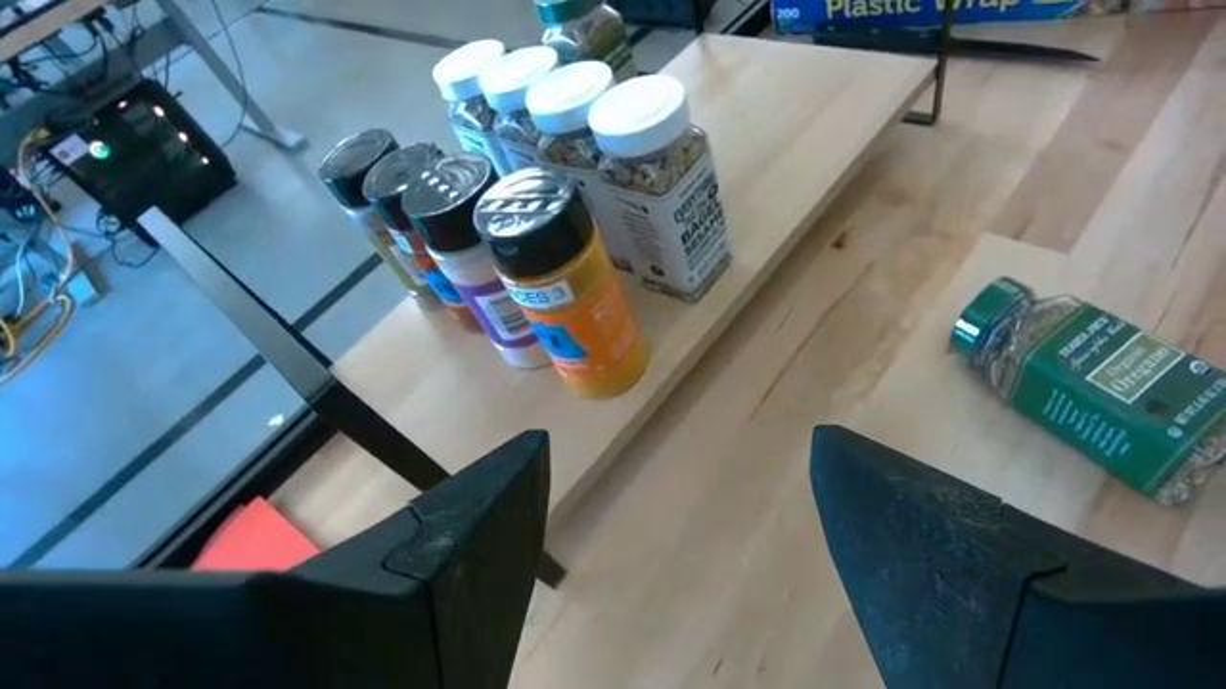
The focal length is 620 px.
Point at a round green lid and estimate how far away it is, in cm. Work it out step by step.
Location: (1006, 289)
Edges: (952, 348), (1018, 282)
Size in the image = √((1018 - 952)² + (348 - 282)²) = 93 px
Real size ≈ 4.2 cm
Depth = focal length · real size / size in the image = 620 · 4.2 / 93 = 28.0 cm
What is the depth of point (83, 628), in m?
0.035
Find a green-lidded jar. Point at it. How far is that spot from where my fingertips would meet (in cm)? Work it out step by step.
Where the fingertips would meet: pixel (674, 457), depth ≈ 11.0 cm
Green-lidded jar: pixel (1113, 389), depth ≈ 24.3 cm
Ahead = object depth - fingertip depth = 24.3 - 11.0 = 13.3 cm
Right of the fingertips ≈ 18.7 cm
Down from the fingertips ≈ -0.3 cm
Straight-line distance = √(ahead² + right² + down²) = √(13.3² + 18.7² + (-0.3)²) = 22.9 cm
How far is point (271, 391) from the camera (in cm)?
171.2
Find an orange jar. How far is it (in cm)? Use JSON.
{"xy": [533, 221], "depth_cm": 23.5}
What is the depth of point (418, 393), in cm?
35.4
